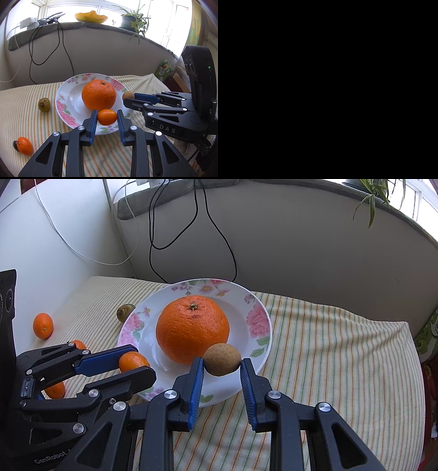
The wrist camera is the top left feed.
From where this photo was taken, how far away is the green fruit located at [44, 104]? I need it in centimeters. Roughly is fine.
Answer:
It's 14 cm away.
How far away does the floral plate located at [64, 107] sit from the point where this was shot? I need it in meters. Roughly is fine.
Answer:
Close to 0.15 m.
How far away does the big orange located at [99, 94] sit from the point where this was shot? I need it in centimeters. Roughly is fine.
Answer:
The depth is 15 cm.
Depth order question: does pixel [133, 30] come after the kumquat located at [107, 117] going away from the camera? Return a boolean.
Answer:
True
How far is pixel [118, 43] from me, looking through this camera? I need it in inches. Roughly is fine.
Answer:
About 16 in.
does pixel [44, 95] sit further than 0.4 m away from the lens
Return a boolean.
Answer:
False
